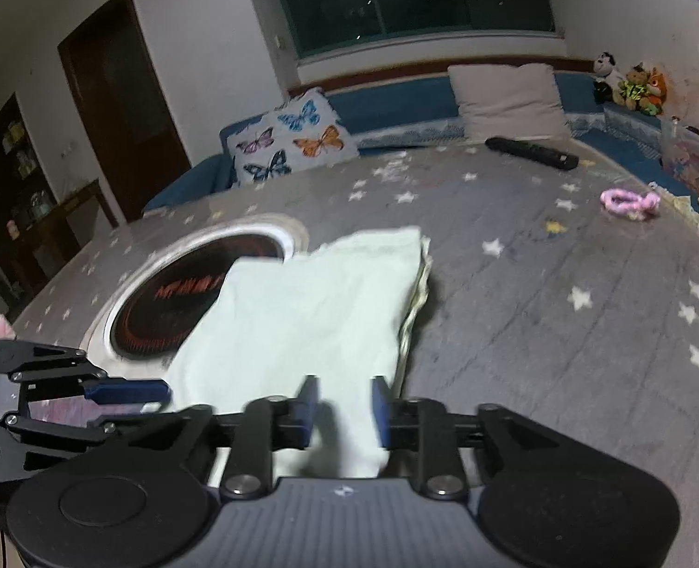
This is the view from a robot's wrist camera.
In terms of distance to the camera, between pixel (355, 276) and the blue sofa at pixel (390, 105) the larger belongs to the blue sofa at pixel (390, 105).
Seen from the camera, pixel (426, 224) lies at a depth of 34.4 cm.
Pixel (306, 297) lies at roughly 22.3 cm from the camera.
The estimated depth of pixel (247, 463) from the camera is 5.9 cm.
